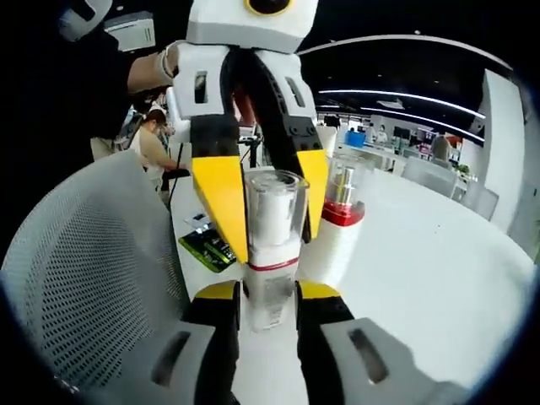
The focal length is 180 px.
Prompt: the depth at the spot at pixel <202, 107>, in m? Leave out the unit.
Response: 0.07

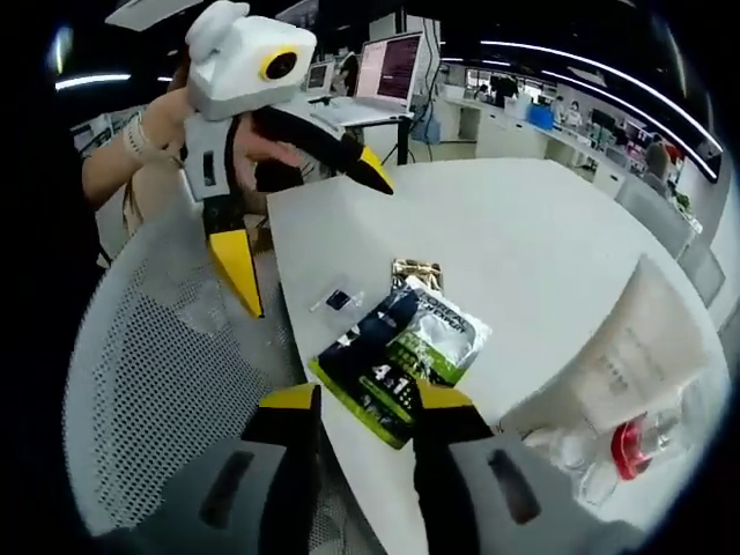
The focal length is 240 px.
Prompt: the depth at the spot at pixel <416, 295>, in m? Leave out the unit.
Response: 0.27

